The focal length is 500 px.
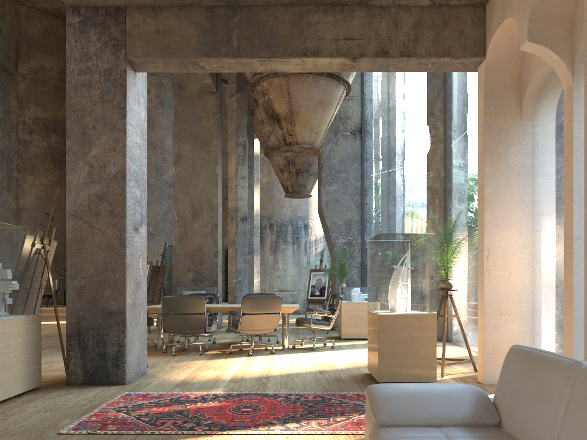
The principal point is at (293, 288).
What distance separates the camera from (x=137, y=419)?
12.3 feet

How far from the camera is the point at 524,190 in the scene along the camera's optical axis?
5163mm

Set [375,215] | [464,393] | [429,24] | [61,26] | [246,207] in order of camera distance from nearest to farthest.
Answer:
1. [464,393]
2. [429,24]
3. [246,207]
4. [61,26]
5. [375,215]

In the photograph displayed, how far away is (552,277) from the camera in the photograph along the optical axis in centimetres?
2875

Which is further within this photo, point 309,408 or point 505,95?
point 505,95

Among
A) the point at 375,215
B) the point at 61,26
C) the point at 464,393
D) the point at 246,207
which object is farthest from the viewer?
the point at 375,215

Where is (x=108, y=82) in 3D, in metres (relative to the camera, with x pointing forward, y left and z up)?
(5.12, 1.88, 2.09)

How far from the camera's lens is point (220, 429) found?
348 centimetres

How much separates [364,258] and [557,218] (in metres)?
11.7

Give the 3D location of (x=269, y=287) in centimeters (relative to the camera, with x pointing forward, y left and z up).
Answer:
(1854, 88, 3)

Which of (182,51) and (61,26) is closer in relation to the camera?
(182,51)

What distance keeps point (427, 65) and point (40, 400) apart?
4975 millimetres

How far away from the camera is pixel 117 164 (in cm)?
512

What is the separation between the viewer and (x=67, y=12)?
5.12 metres

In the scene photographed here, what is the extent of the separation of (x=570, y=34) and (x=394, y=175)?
75.5 ft

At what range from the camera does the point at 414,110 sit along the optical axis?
15435mm

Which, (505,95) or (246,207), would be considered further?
(246,207)

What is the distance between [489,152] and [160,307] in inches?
200

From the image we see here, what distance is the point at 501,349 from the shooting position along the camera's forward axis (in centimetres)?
516

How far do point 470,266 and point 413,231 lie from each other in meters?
3.68

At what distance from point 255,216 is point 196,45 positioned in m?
10.8

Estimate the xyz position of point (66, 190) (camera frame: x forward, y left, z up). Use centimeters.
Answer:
(512, 230, 99)

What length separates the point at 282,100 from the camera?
30.4ft
